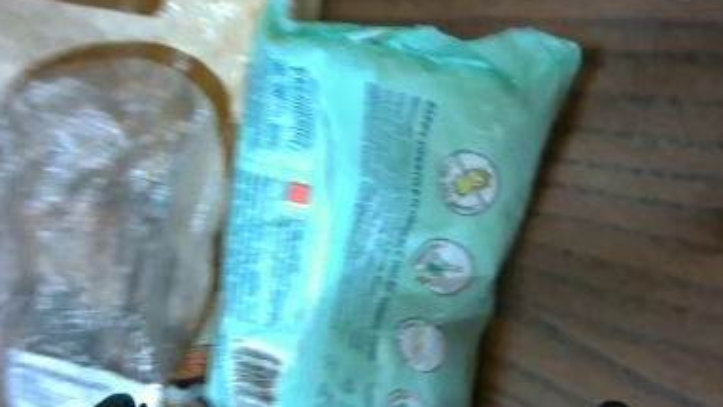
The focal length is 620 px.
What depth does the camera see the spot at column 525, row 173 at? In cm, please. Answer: 12.0
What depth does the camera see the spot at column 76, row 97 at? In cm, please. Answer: 17.9
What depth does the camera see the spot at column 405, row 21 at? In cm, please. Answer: 15.4
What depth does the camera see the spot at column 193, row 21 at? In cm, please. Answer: 17.0
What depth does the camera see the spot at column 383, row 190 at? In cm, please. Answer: 13.3
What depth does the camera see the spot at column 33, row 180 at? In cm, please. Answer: 18.1
